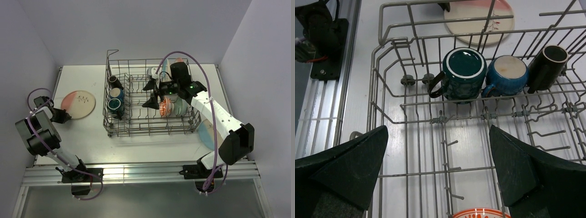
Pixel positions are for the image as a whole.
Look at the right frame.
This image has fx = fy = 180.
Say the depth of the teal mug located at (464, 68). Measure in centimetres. 32.6 centimetres
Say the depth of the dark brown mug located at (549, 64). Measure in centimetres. 34.4 centimetres
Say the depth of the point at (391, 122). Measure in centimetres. 40.0 centimetres
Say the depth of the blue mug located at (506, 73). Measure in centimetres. 34.8 centimetres
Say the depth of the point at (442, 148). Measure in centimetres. 39.1 centimetres
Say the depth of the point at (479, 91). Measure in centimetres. 37.1 centimetres
